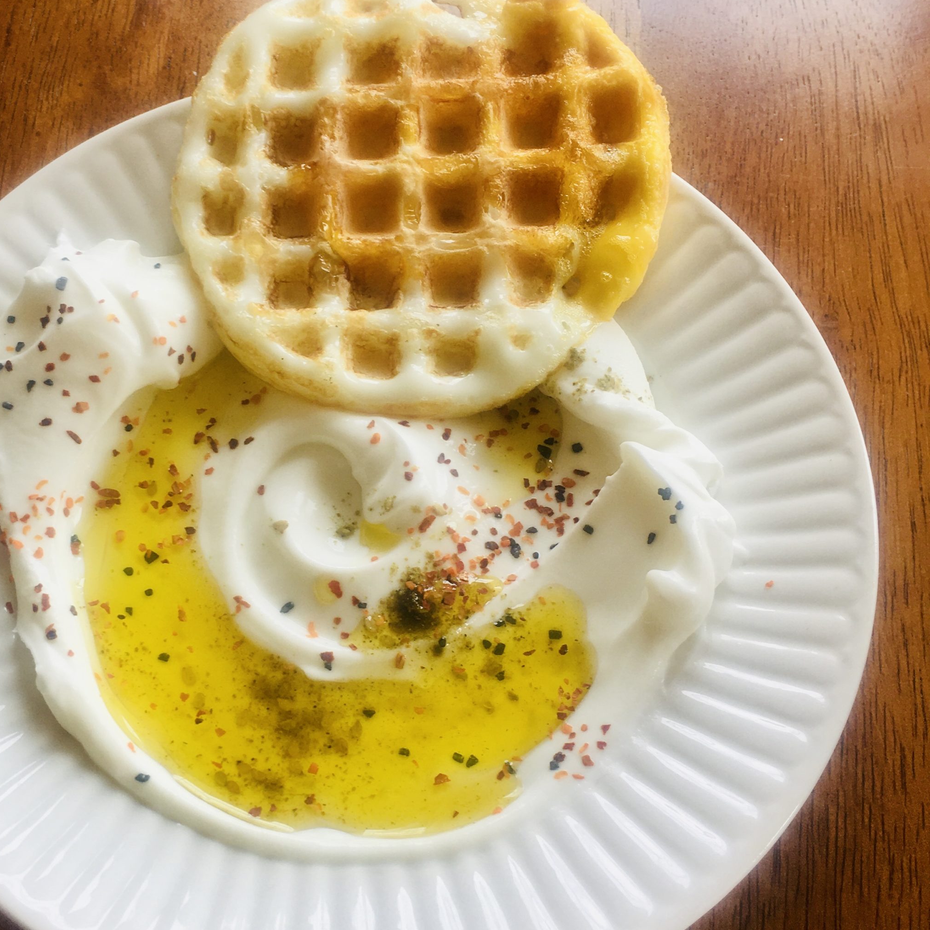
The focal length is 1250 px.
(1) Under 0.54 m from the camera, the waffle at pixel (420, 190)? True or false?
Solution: True.
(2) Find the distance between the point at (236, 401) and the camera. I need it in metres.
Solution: ~0.254 m.
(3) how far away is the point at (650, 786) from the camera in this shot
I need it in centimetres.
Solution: ~22.0 cm.
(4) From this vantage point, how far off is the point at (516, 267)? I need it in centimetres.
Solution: ~24.8 cm.
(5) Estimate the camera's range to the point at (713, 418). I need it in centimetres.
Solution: ~24.4 cm.
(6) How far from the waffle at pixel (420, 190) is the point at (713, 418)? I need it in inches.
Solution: ~2.9 in.
